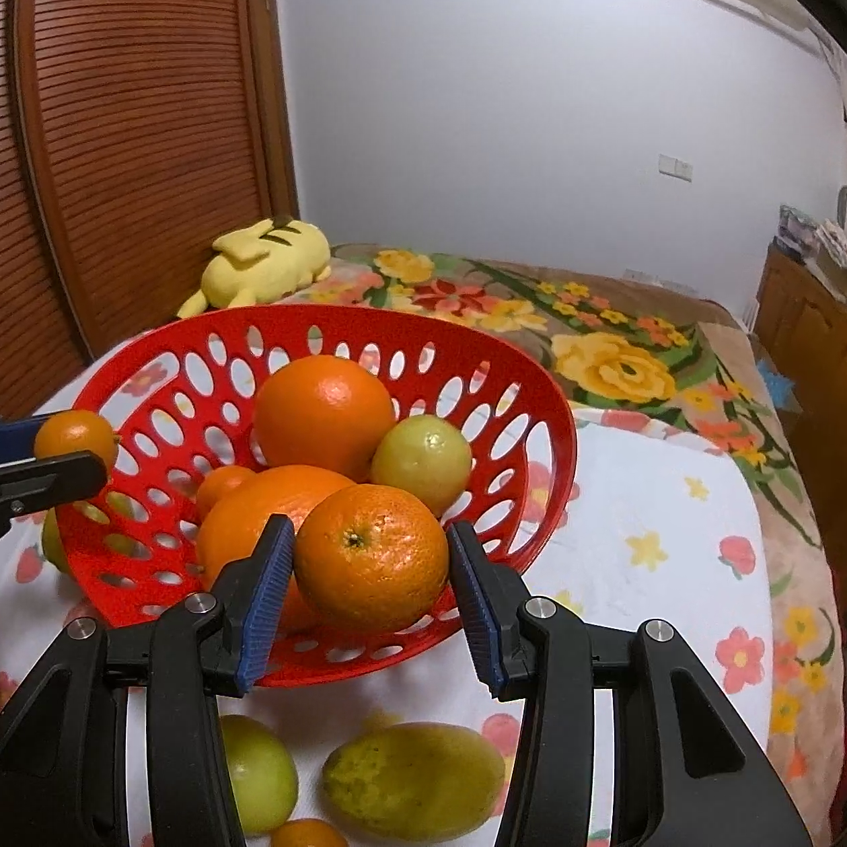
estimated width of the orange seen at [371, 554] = 42 millimetres
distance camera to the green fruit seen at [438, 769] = 99 millimetres
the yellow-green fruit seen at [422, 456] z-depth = 191 millimetres
